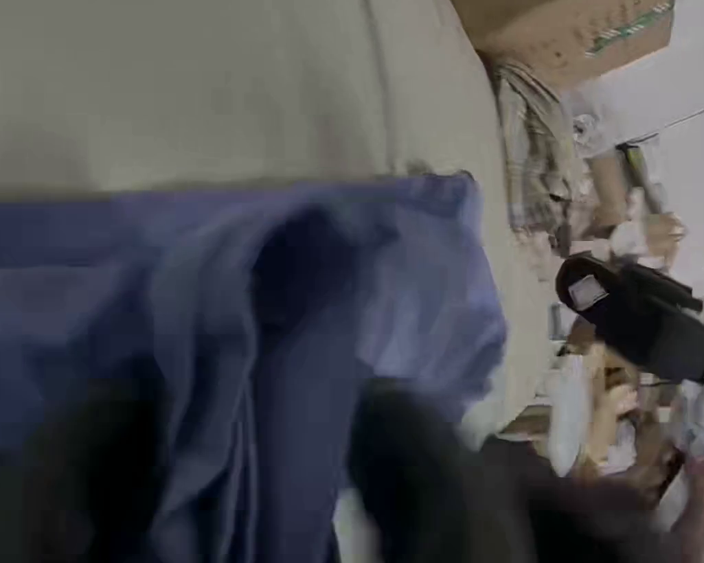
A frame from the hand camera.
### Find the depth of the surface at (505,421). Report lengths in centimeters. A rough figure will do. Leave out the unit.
45

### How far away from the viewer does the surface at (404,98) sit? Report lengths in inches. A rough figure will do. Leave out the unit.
13

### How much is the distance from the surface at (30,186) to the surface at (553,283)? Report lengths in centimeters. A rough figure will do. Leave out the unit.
76

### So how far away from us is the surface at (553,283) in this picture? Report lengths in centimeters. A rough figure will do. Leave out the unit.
68

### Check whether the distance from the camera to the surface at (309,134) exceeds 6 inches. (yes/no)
Yes

